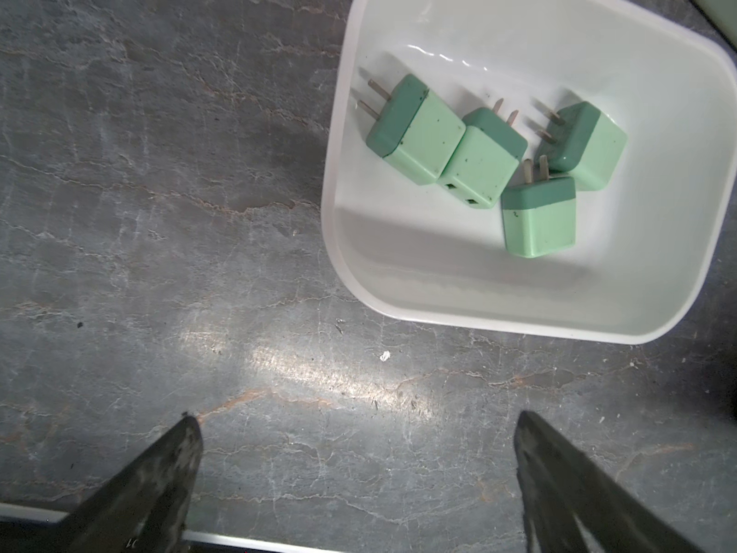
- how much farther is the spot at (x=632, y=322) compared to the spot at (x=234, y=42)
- 37 millimetres.
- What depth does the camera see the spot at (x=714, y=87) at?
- 197 millimetres.
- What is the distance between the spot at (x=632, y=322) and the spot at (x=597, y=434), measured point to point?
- 140 millimetres.
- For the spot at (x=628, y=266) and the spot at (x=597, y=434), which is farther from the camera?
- The spot at (x=597, y=434).
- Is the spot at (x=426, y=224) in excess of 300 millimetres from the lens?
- No.
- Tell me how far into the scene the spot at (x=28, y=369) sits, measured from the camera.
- 171 millimetres.
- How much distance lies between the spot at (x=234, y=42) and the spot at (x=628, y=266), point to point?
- 301 millimetres.
